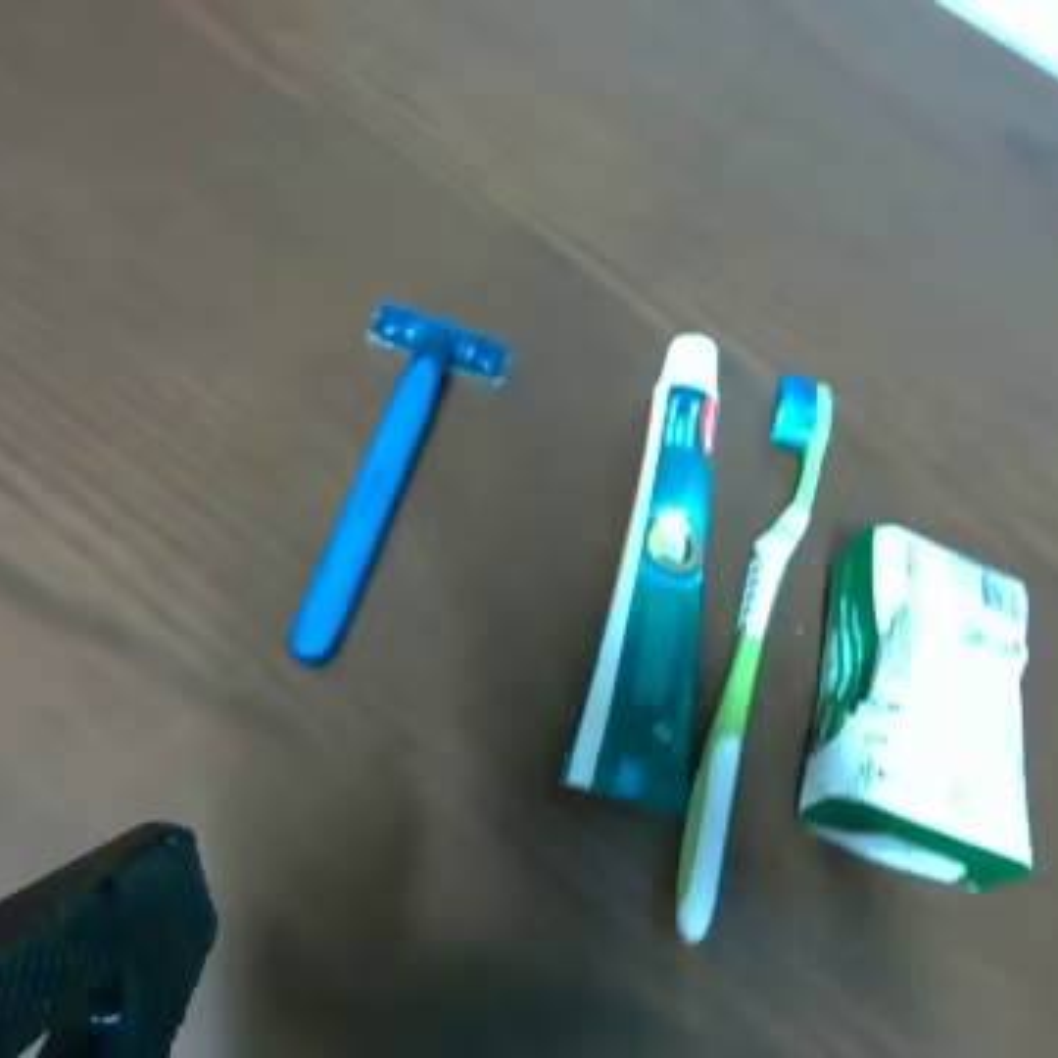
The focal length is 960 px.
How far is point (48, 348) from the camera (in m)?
0.253
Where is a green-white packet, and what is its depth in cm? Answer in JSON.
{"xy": [912, 792], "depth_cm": 22.9}
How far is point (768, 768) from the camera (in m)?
0.255
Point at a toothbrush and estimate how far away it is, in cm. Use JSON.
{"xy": [800, 412], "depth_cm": 31.5}
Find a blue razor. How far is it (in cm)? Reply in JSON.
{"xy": [442, 348], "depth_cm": 28.5}
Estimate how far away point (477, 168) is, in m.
0.340
